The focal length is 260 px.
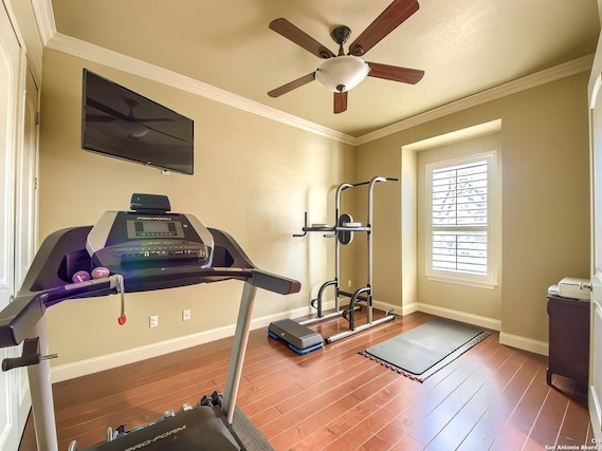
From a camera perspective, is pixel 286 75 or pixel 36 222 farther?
pixel 286 75

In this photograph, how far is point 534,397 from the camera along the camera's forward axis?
200cm

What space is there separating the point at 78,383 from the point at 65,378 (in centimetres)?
15

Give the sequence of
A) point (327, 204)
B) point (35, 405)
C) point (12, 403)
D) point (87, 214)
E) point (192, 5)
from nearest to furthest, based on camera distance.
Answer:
1. point (35, 405)
2. point (12, 403)
3. point (192, 5)
4. point (87, 214)
5. point (327, 204)

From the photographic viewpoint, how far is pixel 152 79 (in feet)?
8.49

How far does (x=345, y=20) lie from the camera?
6.57 ft

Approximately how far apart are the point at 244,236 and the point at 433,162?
304 centimetres

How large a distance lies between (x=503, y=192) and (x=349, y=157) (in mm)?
2283

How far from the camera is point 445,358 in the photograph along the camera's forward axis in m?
2.59

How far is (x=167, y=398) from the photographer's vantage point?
1.94m

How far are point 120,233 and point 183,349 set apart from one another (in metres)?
2.08

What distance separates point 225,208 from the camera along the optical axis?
3058 mm

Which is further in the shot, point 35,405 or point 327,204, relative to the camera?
point 327,204

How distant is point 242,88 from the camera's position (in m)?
2.95

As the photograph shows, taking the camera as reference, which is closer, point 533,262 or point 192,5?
point 192,5

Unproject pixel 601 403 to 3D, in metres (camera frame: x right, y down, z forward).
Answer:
(1.67, 0.99, 1.48)

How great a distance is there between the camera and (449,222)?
3.86 m

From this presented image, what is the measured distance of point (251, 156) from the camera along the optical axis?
3.31 meters

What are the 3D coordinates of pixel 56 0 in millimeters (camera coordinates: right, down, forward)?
(-1705, -1572, 1808)

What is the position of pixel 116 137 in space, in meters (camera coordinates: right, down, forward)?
(-1.28, -0.61, 1.80)

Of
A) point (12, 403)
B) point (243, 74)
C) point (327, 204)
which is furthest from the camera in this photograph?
point (327, 204)

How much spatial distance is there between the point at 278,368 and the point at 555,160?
3359mm

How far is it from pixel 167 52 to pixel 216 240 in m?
2.01
